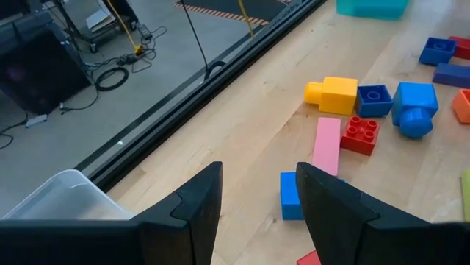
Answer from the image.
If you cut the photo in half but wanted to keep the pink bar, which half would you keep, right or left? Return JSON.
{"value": "right"}
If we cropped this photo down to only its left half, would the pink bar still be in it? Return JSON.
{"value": "no"}
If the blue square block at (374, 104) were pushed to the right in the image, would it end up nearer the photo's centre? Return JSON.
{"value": "no"}
